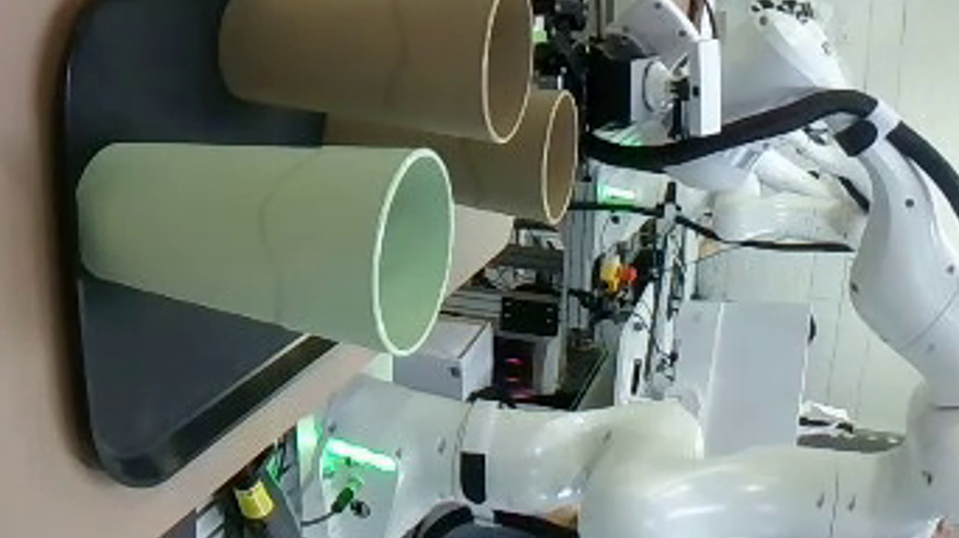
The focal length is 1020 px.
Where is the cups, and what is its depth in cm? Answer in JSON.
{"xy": [270, 245], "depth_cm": 38.7}
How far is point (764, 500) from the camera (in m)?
0.923
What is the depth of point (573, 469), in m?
0.986
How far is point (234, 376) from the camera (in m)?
0.593
